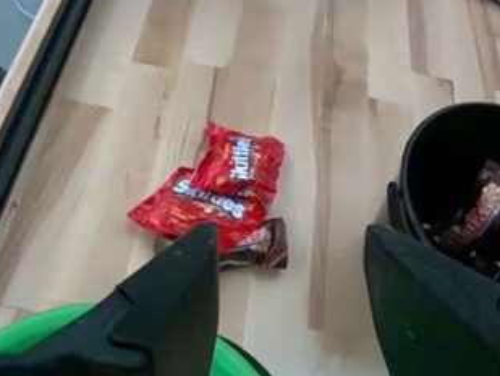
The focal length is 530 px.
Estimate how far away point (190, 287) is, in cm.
7.5
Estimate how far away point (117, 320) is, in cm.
6.5
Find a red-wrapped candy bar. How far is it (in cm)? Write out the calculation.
Position in the image: (180, 206)
Opposite edges: (155, 193), (249, 235)
Size in the image = sqrt((249 - 155)^2 + (235 - 193)^2) = 103 px
True size: about 7.9 cm
Depth = focal length * true size / size in the image = 530 * 7.9 / 103 = 40.7 cm
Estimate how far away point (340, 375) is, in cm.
35.5
